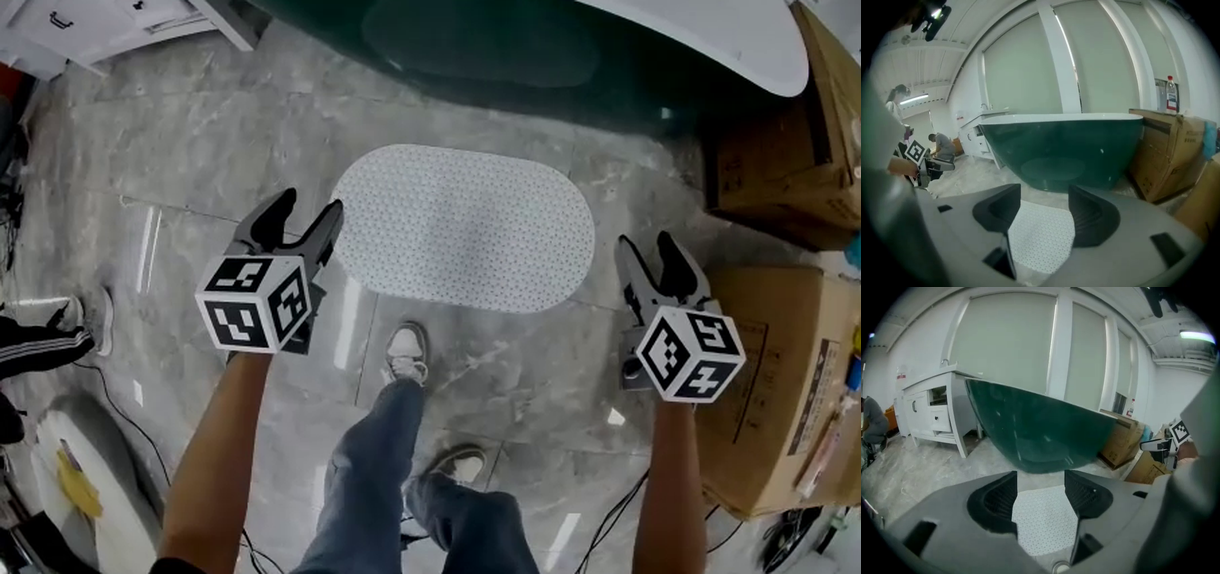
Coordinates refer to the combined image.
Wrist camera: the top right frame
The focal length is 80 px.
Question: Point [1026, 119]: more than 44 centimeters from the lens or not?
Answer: Yes

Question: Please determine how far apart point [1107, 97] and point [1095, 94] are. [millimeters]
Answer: Somewhere around 164 millimeters.

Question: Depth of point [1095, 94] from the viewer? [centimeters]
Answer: It's roughly 86 centimeters from the lens.

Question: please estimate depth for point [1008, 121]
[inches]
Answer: It's about 39 inches away.

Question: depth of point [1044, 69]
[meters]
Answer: Estimated at 0.95 meters.

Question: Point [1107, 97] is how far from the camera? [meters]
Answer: I'd estimate 0.80 meters.

